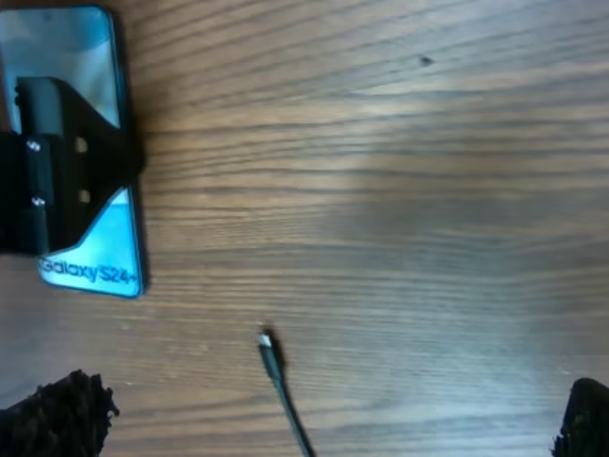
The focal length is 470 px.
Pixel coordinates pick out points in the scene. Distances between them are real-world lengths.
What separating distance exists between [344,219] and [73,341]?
207 millimetres

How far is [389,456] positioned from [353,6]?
235 mm

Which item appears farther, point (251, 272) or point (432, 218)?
point (251, 272)

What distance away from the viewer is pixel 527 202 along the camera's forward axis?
0.661ft

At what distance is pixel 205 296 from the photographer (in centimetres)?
27.3

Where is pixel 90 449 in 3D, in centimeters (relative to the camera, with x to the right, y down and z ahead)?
(-4.1, 4.2, 9.2)

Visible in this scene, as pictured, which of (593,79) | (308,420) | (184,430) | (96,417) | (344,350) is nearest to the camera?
(96,417)

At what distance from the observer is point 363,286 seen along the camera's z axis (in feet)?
0.78

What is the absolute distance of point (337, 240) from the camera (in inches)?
9.32

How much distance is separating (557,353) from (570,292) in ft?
0.10

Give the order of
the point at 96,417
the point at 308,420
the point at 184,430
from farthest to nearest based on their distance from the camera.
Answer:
the point at 184,430, the point at 308,420, the point at 96,417

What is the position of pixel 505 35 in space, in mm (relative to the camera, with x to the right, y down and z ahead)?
(83, -79, 187)

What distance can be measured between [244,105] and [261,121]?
1.2 centimetres

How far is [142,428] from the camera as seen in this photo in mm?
320

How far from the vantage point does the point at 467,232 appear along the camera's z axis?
21.4cm

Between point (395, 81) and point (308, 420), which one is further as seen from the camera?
point (308, 420)

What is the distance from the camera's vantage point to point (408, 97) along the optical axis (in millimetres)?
206

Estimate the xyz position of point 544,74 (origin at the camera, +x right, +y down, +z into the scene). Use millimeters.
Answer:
(99, -63, 186)

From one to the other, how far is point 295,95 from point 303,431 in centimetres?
19.0

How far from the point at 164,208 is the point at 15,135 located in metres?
0.10

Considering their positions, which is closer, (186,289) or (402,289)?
(402,289)

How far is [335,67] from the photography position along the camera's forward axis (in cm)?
21.4

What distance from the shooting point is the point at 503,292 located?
0.22 metres
